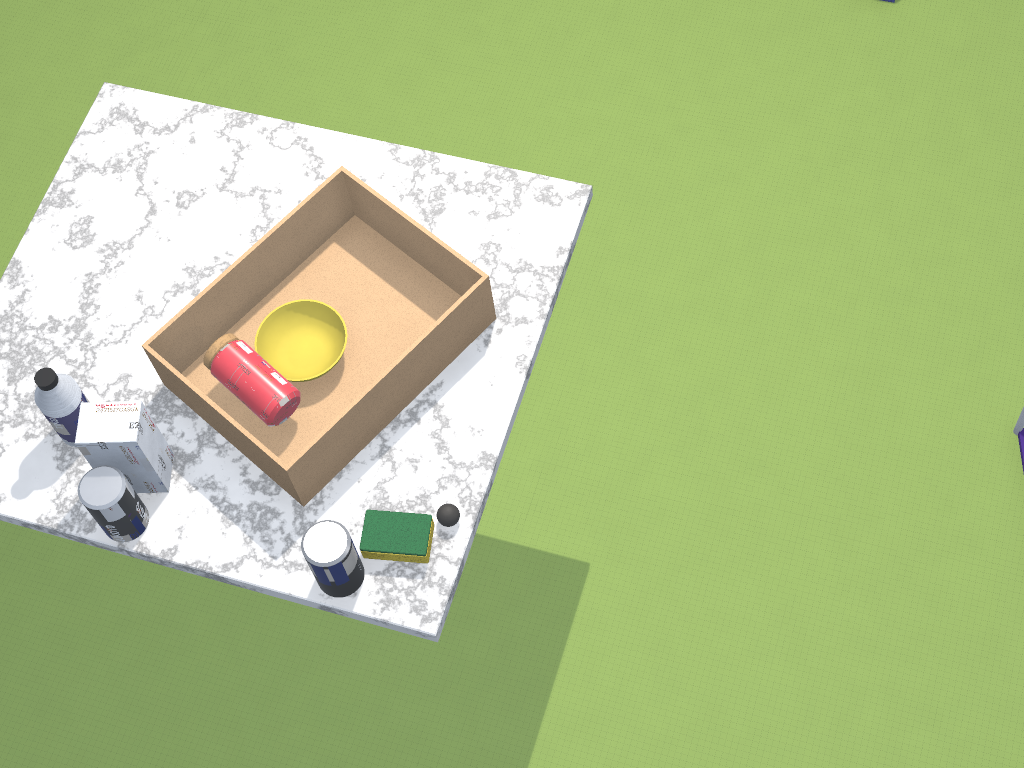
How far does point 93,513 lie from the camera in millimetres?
2187

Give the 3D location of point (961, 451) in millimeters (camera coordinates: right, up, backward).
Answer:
(872, -131, -3142)

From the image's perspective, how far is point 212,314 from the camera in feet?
7.750

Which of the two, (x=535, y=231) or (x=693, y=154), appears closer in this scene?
(x=535, y=231)

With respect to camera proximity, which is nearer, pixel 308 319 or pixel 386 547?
pixel 386 547

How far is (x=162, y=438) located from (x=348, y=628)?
35.41 inches

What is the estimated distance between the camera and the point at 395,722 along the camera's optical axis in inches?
117.25

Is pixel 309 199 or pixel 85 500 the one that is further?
pixel 309 199

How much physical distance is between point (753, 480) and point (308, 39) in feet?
4.906

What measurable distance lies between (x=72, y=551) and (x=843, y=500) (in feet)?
4.954

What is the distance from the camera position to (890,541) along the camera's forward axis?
10.061 feet

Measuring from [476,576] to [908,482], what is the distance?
85.1cm

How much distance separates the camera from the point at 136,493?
2246mm

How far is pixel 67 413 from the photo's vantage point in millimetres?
2267

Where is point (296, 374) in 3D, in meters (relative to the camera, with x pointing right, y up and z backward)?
(-0.315, 0.014, -2.368)

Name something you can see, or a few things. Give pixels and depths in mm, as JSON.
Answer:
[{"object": "bottle", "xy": [59, 402], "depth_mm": 2249}, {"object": "can", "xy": [113, 503], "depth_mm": 2171}]

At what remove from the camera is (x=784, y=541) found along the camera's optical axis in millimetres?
3084

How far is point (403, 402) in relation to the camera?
2324mm
